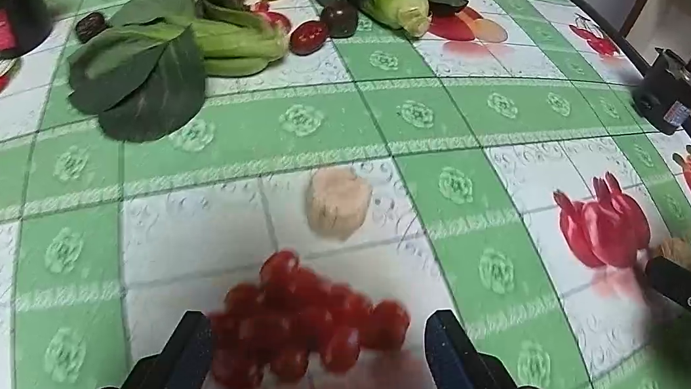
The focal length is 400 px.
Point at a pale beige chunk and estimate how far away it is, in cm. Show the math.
Position in the image: (338, 203)
Opposite edges: (331, 239), (343, 166)
Size in pixels = √((343 − 331)² + (239 − 166)²) = 74 px
Actual size ≈ 3.2 cm
Distance = focal length × actual size / size in pixels = 400 × 3.2 / 74 = 17.3 cm
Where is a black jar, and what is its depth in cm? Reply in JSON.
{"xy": [10, 13], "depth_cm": 20.6}
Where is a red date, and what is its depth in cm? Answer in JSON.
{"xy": [309, 37], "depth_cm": 23.8}
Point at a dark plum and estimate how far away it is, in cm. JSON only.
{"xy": [339, 20], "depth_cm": 25.1}
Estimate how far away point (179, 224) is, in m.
0.174
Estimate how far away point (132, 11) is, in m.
0.214
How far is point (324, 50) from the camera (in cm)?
25.4
